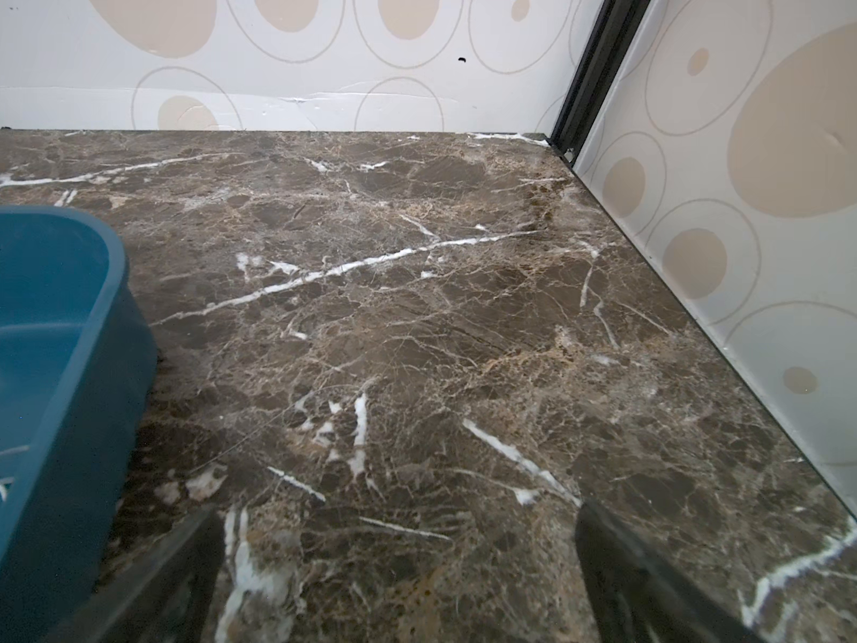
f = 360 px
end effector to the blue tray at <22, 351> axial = 96 mm
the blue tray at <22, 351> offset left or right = 190 mm to the left
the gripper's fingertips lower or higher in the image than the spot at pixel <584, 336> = lower
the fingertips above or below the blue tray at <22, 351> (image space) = below
